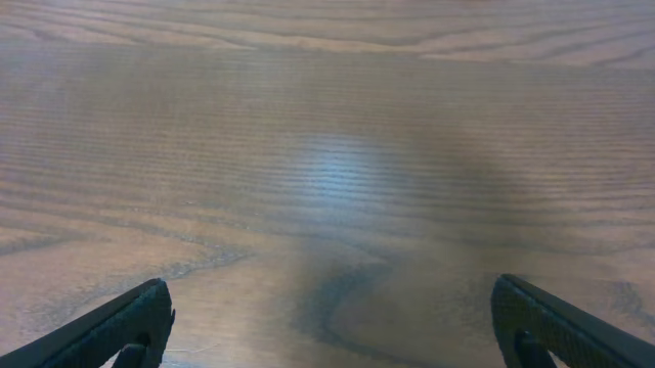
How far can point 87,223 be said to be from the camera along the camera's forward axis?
0.21 metres

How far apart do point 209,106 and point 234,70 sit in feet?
0.14

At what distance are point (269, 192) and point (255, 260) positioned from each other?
45 millimetres

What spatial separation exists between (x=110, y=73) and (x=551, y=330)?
1.078ft

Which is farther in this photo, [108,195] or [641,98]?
[641,98]

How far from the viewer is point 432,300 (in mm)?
182

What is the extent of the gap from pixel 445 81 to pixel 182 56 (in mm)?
221

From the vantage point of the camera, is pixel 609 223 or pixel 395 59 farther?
pixel 395 59

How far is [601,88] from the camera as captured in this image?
260 mm

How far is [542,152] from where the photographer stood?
230 mm

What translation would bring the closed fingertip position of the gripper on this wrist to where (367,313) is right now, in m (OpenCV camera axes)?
(0.024, 0.036, 0.084)

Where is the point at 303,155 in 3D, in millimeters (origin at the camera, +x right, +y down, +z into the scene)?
(-14, -19, 231)

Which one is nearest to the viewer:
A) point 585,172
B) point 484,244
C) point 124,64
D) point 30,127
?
point 484,244

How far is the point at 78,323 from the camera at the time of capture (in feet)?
0.22

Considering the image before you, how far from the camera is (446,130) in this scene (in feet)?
0.79

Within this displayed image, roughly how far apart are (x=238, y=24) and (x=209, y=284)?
0.24m

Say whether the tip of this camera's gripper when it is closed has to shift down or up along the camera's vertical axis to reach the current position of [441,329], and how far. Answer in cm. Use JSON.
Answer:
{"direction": "down", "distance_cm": 4.3}

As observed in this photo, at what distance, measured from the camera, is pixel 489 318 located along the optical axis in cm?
17.7

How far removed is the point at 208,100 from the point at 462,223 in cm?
20.3

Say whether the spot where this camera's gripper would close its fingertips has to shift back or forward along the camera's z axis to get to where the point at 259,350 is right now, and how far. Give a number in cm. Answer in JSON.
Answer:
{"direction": "forward", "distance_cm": 7.6}

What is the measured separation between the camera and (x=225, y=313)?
18.0 cm

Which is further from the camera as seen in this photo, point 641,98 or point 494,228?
point 641,98

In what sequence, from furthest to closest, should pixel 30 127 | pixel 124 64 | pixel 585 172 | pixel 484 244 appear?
pixel 124 64, pixel 30 127, pixel 585 172, pixel 484 244

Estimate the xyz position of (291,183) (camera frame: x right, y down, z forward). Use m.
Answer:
(-0.022, 0.001, 0.220)

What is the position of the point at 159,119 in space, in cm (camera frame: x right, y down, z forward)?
(-12.4, -4.8, 24.8)

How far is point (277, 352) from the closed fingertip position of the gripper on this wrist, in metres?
0.10

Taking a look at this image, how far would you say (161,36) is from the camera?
29.7 centimetres
